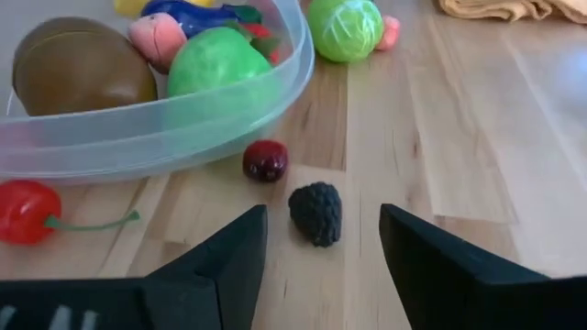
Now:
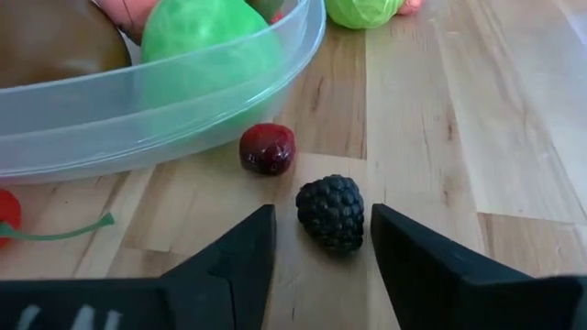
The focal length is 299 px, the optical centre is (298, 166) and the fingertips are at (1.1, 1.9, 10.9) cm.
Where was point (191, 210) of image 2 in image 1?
[201, 209]
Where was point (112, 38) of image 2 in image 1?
[143, 70]
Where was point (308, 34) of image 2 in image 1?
[301, 71]
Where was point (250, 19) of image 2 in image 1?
[257, 60]
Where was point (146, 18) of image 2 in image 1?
[173, 56]
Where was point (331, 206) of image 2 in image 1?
[317, 206]
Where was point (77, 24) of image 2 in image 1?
[119, 59]
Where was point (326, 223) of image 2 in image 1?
[312, 219]
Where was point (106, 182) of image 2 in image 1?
[131, 186]
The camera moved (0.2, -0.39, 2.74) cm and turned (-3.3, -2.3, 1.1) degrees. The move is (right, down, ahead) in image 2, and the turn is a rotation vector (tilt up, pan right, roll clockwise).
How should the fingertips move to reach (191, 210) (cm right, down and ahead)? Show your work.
Same point in image 1: (201, 209)
Lens distortion: small
Without the rotation = (201, 209) rotated by (3.3, 2.3, -1.1) degrees = (215, 193)
Shift in x = 215 - 191 = 24 px
Pixels from centre = 215 - 298 = -83 px
Depth = (focal length * move right - pixels from centre * move ahead) / shift = (299 * 0.2 - (-83) * 2.74) / 24 = (59.8 - (-227.42)) / 24 = 287.22 / 24 = 12.0 cm
Right of the camera = (x - centre x) * depth / focal length = (191 - 298) * 12.0 / 299 = -4.3 cm
Down from the camera = (y - centre y) * depth / focal length = (210 - 166) * 12.0 / 299 = 1.8 cm
Offset = (right, down, depth) - fingertips = (-4.3, 1.8, 12.0) - (1.1, 1.9, 10.9) = (-5.4, -0.1, 1.1) cm
Would the fingertips close on that exact spot? no
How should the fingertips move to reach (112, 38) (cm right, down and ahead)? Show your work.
Same point in image 1: (143, 70)
Lens distortion: small
Without the rotation = (143, 70) rotated by (3.3, 2.3, -1.1) degrees = (153, 56)
Shift in x = 153 - 112 = 41 px
Pixels from centre = 153 - 298 = -145 px
Depth = (focal length * move right - pixels from centre * move ahead) / shift = (299 * 0.2 - (-145) * 2.74) / 41 = (59.8 - (-397.3)) / 41 = 457.1 / 41 = 11.1 cm
Right of the camera = (x - centre x) * depth / focal length = (112 - 298) * 11.1 / 299 = -6.9 cm
Down from the camera = (y - centre y) * depth / focal length = (38 - 166) * 11.1 / 299 = -4.8 cm
Offset = (right, down, depth) - fingertips = (-6.9, -4.8, 11.1) - (1.1, 1.9, 10.9) = (-8.0, -6.7, 0.2) cm
Would the fingertips close on that exact spot? no
